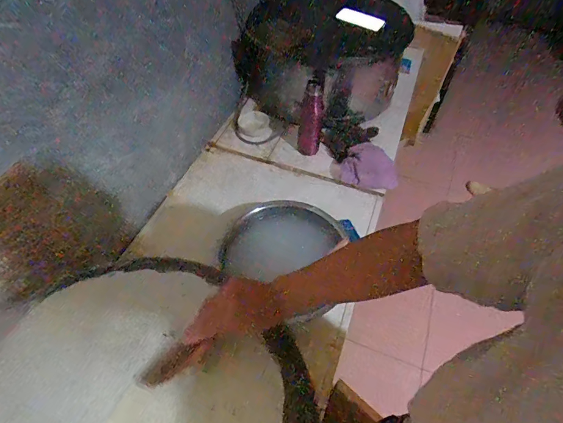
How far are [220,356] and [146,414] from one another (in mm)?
116

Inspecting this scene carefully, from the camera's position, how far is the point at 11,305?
1.775ft

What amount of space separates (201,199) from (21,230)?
528 mm

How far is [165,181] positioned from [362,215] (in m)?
0.600

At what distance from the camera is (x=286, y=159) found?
107.7cm

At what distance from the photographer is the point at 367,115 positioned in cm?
106.2

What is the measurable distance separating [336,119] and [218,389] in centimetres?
83.5

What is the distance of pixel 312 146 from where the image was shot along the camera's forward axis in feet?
3.593

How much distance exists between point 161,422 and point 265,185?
753 millimetres

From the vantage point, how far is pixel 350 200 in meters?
1.067

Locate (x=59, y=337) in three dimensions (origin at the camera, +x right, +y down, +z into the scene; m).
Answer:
(-0.343, 0.194, 0.540)

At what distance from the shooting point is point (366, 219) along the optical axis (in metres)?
1.087

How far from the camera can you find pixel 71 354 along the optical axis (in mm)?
527

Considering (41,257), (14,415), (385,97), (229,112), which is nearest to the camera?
(14,415)

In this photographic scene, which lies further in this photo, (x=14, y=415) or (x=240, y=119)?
(x=240, y=119)

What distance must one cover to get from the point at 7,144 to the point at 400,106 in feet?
3.063

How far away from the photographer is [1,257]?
55.0 cm

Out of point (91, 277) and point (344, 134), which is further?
point (344, 134)

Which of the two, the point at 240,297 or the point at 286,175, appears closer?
the point at 240,297

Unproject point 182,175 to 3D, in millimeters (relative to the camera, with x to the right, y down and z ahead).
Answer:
(-292, -105, 1028)

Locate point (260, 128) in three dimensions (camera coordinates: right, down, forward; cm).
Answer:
(-6.7, -26.5, 111.8)

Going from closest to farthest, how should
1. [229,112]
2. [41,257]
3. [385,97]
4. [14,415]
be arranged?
1. [14,415]
2. [41,257]
3. [385,97]
4. [229,112]

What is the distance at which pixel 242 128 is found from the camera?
1120mm
